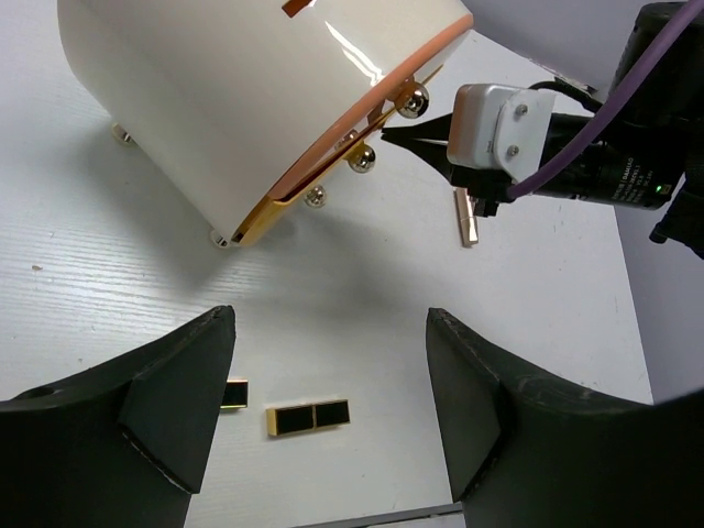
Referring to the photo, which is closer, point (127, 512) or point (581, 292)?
point (127, 512)

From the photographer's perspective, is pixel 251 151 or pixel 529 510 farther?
pixel 251 151

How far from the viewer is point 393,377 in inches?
18.39

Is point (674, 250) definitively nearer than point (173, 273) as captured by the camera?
No

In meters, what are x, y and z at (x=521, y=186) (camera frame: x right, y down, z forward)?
(0.096, -0.044, 0.232)

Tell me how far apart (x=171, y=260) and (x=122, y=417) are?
332 millimetres

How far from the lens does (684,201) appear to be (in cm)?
25.1

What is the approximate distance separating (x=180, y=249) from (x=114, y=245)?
5.4 centimetres

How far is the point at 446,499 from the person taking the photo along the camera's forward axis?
46.0 cm

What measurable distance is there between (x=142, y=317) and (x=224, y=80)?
0.22 metres

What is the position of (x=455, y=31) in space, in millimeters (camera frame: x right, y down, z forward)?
(66, -139, 252)

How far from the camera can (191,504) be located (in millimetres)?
346

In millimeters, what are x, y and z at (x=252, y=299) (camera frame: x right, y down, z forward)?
(-87, 30, 413)

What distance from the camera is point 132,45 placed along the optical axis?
23.9 cm

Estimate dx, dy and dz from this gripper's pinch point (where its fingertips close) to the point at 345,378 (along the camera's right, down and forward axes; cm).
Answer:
(0.8, 9.6, 29.0)

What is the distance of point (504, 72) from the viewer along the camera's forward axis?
2.391 ft

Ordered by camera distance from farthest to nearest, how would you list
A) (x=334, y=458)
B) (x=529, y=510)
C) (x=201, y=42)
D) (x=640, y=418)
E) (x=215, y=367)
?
1. (x=334, y=458)
2. (x=201, y=42)
3. (x=215, y=367)
4. (x=529, y=510)
5. (x=640, y=418)

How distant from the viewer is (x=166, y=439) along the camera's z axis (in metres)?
0.10

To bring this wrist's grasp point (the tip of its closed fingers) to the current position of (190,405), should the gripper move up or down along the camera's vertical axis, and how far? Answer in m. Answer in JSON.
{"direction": "down", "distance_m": 0.018}

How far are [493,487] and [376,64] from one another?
200mm

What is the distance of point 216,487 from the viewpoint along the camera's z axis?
35.7cm

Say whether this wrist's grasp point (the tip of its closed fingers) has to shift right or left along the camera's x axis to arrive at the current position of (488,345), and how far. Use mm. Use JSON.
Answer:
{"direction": "right", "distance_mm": 41}

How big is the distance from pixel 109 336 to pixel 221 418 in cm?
11.6

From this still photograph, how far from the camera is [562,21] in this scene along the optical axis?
0.74m

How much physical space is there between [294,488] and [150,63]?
0.35m

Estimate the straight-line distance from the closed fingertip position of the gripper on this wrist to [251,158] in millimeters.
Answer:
126

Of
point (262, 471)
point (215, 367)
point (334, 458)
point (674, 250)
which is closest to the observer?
point (215, 367)
